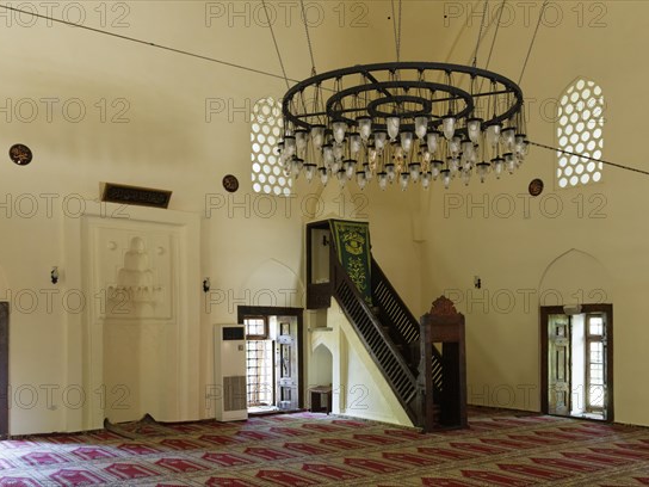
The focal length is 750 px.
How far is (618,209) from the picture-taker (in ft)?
29.0

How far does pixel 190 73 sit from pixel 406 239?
4.22 meters

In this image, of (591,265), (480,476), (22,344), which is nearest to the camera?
(480,476)

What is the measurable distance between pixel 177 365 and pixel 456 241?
4467 mm

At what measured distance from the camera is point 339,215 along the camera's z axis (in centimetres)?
1008

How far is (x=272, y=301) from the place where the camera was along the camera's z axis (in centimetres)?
1001

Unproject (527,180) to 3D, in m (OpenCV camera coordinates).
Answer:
(2.70, -0.83, 9.91)

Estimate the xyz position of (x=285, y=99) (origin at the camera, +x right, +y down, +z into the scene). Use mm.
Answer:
(-297, -1102, 5718)

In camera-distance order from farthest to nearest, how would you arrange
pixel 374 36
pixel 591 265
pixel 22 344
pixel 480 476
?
pixel 374 36, pixel 591 265, pixel 22 344, pixel 480 476

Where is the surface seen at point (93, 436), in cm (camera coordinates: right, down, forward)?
(-246, 205, 793)

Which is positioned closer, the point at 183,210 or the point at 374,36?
the point at 183,210

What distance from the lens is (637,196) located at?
340 inches

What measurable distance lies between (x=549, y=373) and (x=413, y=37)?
5.25 meters

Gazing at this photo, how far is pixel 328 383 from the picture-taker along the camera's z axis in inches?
410

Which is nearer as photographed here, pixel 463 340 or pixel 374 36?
pixel 463 340

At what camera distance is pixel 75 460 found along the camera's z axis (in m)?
6.67

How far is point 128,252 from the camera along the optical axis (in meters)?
8.75

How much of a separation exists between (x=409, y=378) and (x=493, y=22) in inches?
206

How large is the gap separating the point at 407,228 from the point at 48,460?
21.5 feet

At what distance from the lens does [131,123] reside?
347 inches

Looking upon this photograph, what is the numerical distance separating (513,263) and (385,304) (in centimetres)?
181

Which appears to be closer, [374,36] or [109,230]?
[109,230]

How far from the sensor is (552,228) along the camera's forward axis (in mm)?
9580
